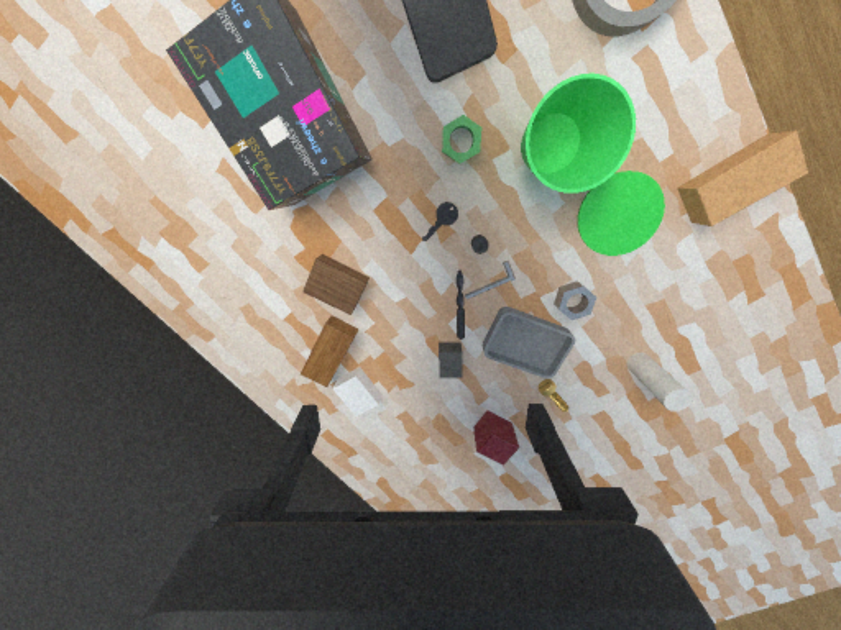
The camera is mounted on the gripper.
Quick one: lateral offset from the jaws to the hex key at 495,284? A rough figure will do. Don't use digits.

Right: nine centimetres

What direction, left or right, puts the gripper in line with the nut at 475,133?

Right

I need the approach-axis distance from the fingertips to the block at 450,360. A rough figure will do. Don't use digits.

Twenty-five centimetres

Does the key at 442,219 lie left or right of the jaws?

Right

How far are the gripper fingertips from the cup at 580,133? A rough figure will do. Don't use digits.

Thirty-four centimetres

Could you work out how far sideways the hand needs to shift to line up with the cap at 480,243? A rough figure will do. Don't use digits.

Right: seven centimetres

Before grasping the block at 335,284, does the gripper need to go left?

Yes

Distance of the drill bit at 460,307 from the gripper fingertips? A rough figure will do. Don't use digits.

Twenty-eight centimetres

